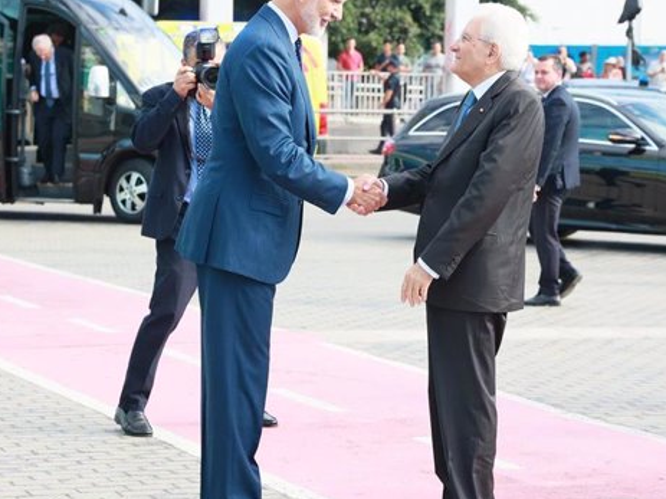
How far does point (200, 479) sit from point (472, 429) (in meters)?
1.17

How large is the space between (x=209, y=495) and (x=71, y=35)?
49.1ft

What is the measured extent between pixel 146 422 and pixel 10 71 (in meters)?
12.9

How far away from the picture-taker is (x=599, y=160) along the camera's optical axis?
18772 millimetres

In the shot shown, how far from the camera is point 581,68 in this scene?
3666cm

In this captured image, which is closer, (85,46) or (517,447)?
(517,447)

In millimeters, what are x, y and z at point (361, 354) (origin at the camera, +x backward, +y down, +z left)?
(-11714, 635, -174)

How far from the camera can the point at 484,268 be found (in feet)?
21.8

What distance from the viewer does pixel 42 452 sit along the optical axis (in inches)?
335

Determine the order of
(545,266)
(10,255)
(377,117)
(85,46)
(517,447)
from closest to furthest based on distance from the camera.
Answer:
(517,447) → (545,266) → (10,255) → (85,46) → (377,117)

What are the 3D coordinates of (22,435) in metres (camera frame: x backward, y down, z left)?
(-8.92, 0.85, 1.43)

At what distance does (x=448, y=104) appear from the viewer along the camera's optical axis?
20.4 metres

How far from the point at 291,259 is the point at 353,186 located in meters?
0.34

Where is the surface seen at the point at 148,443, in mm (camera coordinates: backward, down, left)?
(-8770, 878, 833)

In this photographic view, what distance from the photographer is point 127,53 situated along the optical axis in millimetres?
21239

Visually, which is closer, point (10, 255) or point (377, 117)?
point (10, 255)

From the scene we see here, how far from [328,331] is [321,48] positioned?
21873 mm

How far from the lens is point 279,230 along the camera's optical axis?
6.71 m

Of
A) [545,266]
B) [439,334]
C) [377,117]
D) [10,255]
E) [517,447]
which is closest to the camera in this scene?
[439,334]

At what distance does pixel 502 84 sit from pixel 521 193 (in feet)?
1.25

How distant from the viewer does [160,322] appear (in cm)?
886

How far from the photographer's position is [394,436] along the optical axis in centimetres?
901

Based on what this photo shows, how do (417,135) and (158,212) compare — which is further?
(417,135)
